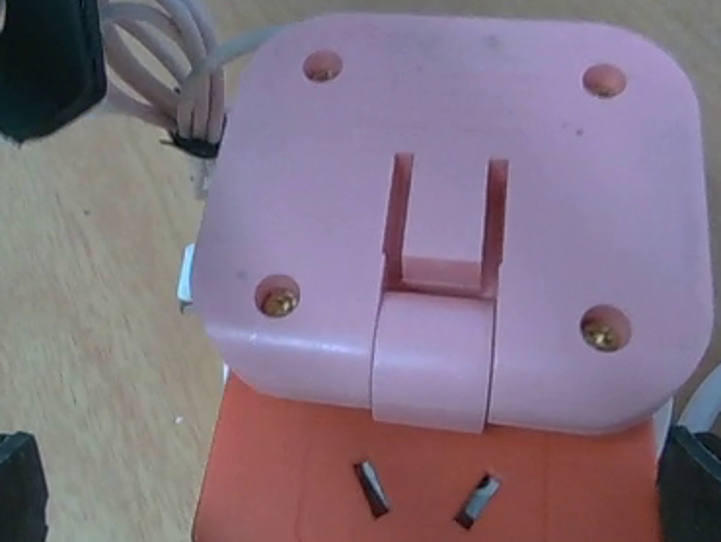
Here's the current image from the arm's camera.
After the pink socket block at (468, 193) and the orange socket block at (334, 513) trade places, the orange socket block at (334, 513) ends up on which side of where it started in the image, left or right?

Right.

Supposing the image were spun a quarter turn four times, would the orange socket block at (334, 513) lie to the right or left of the pink socket block at (468, 193)?

Left.

